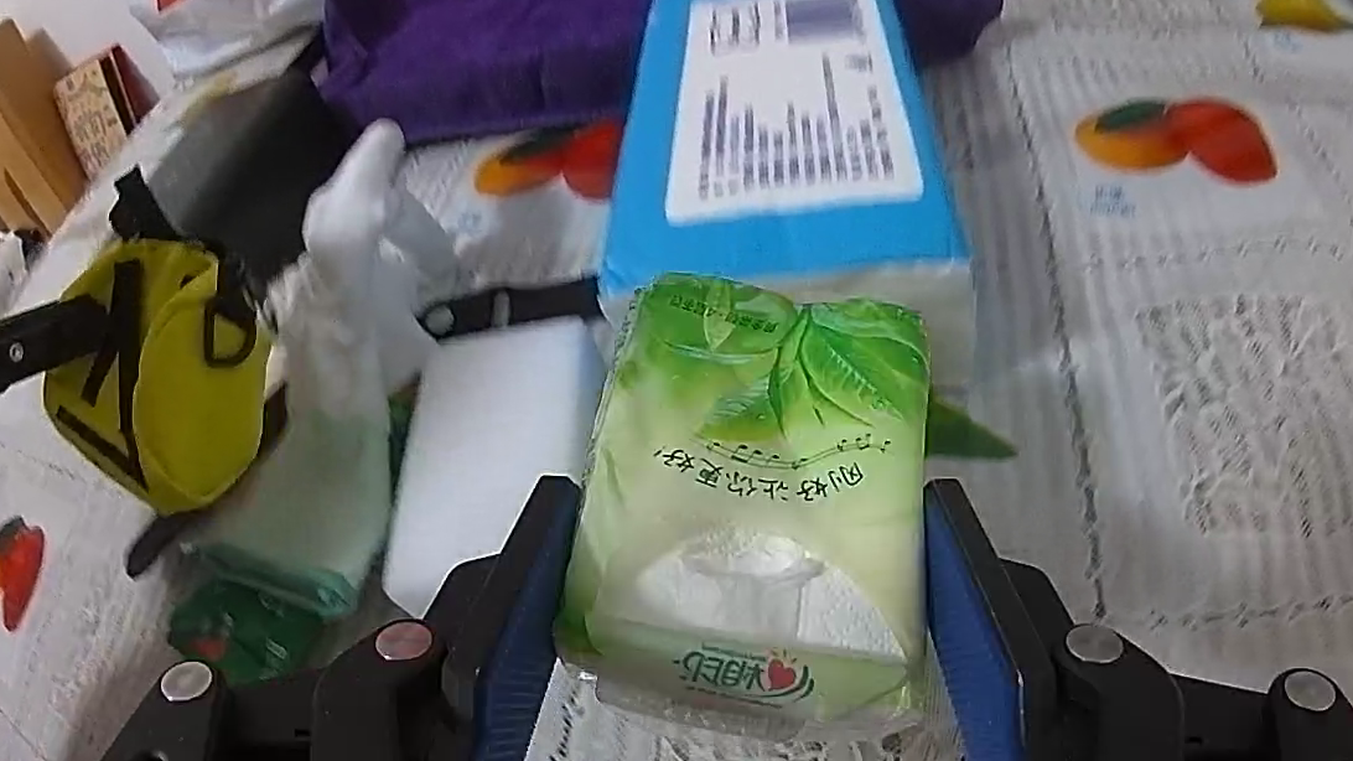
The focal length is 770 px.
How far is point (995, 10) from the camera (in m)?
0.301
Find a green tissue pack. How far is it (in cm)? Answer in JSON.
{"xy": [744, 584], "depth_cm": 10.0}
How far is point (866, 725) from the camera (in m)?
0.098
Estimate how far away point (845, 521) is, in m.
0.108
